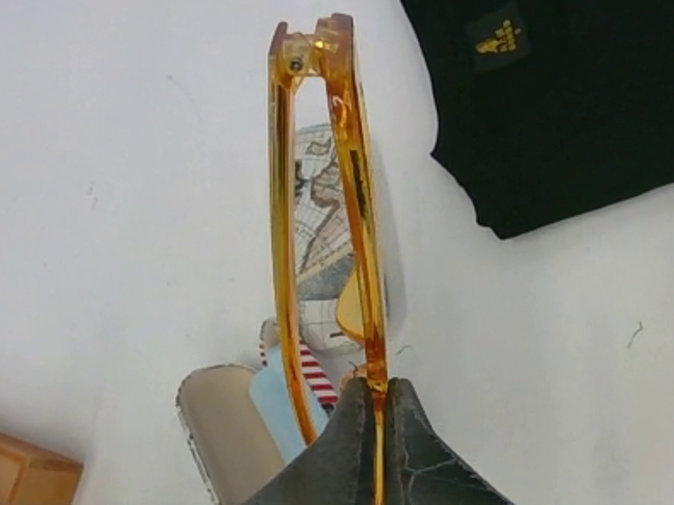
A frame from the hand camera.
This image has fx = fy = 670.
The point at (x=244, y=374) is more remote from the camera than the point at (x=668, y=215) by 57 millimeters.
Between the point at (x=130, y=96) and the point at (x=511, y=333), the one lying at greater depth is the point at (x=130, y=96).
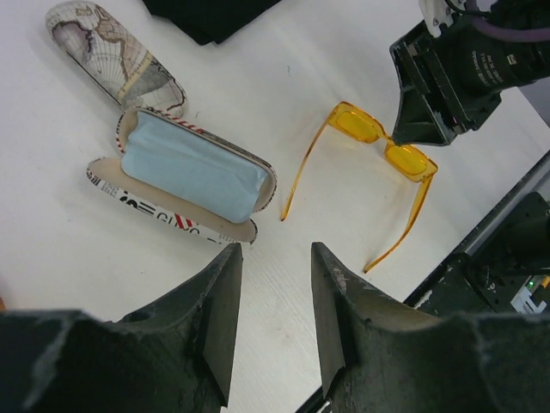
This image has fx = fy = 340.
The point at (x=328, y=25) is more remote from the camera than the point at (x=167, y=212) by 186 millimeters.
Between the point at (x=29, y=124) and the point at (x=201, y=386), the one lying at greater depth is the point at (x=29, y=124).
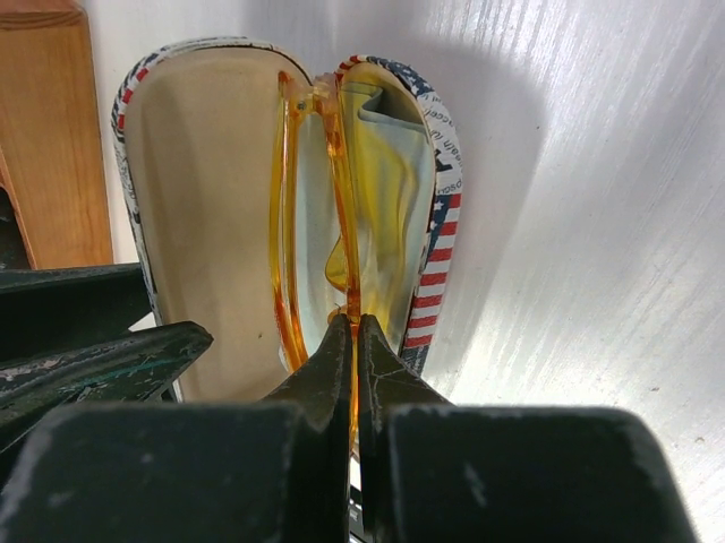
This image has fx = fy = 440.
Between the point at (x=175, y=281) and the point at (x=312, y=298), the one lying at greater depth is the point at (x=312, y=298).
